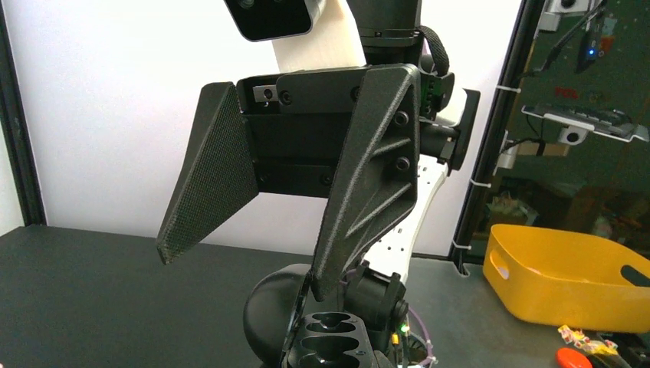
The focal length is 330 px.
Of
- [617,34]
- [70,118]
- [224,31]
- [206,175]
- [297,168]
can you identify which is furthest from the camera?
[617,34]

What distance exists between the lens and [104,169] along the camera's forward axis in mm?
738

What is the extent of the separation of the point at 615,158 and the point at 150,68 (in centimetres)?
299.7

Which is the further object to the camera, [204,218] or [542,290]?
[542,290]

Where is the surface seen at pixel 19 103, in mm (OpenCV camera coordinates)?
(-645, -175, 691)

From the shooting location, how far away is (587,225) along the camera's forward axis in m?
2.576

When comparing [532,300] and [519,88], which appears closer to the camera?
[532,300]

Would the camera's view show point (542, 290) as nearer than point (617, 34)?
Yes

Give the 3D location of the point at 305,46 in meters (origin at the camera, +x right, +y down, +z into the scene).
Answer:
(-0.012, -0.072, 0.171)

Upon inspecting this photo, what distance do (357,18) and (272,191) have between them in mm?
124

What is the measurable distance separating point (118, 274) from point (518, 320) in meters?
0.771

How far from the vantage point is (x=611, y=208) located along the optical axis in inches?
100.05

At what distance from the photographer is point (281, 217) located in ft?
2.512

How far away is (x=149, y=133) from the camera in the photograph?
0.709 metres

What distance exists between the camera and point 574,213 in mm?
2533

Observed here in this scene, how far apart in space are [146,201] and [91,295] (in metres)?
0.248

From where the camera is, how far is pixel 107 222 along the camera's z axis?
783 millimetres

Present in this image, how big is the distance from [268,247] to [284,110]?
65.8 cm

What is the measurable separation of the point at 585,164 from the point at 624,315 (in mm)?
2269

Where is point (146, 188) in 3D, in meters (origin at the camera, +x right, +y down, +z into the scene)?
(-0.412, 0.005, 0.752)

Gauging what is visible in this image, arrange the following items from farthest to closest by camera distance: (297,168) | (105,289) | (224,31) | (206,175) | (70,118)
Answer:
(70,118) → (224,31) → (105,289) → (297,168) → (206,175)

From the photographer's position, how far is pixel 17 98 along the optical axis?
68.5cm

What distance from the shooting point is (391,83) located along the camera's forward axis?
136 mm
